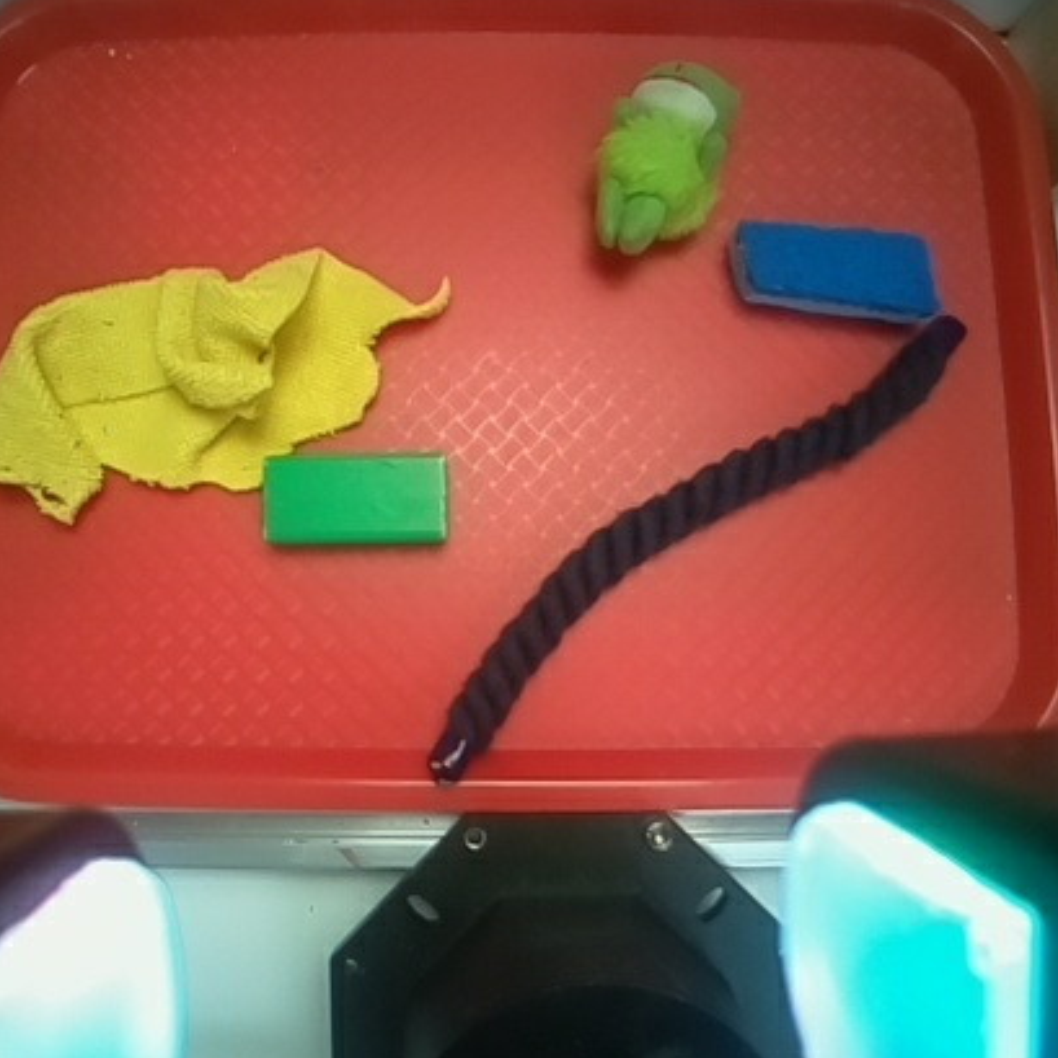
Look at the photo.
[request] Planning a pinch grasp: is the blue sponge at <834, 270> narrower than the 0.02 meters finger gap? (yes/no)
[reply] No
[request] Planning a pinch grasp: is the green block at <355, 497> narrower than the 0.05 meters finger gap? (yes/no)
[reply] Yes
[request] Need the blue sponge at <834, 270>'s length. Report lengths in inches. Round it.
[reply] About 3 inches
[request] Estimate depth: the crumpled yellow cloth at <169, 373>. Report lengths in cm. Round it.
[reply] About 27 centimeters
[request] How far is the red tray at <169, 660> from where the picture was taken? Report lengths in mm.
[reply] About 291 millimeters
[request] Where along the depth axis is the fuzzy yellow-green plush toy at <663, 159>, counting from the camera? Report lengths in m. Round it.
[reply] About 0.26 meters
